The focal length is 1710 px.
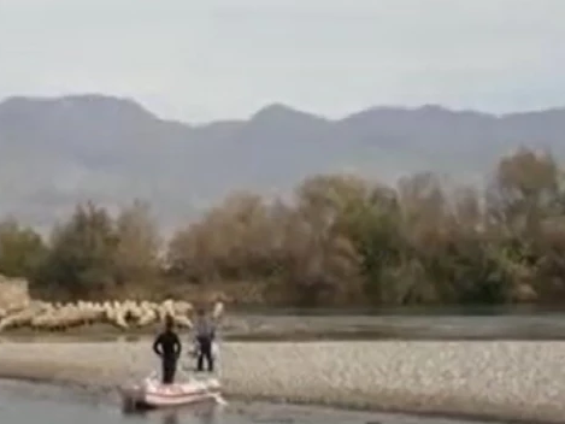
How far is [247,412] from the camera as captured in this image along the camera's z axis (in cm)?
3563

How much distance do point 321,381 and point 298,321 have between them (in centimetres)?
3797

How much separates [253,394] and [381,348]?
1416 cm

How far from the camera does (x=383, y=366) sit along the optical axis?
4456 centimetres

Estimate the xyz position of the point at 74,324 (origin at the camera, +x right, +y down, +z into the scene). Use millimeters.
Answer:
(-8038, 4344, 65630)

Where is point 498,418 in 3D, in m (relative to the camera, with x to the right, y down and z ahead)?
(4.20, 4.02, 33.24)

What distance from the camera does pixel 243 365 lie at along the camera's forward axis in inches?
1815

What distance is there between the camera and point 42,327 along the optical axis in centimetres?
6398

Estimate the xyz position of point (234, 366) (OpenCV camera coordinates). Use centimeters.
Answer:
(-130, 416, 4582)

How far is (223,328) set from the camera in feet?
223

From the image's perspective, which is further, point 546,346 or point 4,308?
point 4,308

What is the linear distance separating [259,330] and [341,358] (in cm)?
1956

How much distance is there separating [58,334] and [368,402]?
93.4ft

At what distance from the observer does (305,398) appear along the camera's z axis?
1490 inches

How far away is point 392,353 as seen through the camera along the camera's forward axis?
49.8m

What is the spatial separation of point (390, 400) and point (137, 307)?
33.2 m

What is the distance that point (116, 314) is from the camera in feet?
218

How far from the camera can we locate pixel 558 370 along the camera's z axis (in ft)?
139

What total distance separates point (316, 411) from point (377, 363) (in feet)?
33.6
